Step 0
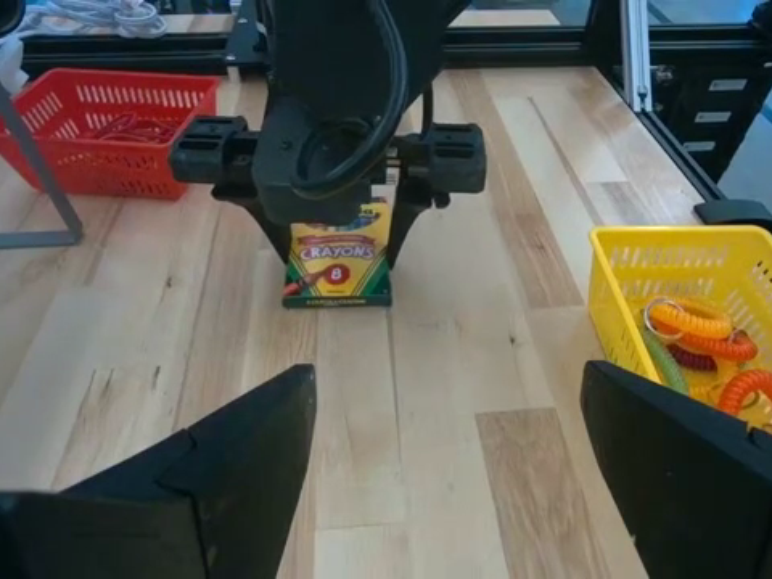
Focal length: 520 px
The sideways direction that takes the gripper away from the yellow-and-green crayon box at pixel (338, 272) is right.
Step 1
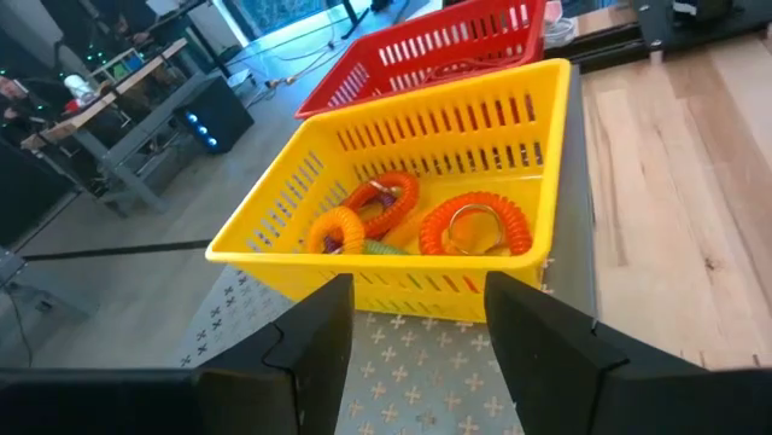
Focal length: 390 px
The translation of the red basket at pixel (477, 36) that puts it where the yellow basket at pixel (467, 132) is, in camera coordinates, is 2.2 centimetres left, 8.4 centimetres down and 6.9 centimetres back.
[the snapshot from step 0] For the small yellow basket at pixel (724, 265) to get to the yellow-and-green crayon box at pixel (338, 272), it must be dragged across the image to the left.
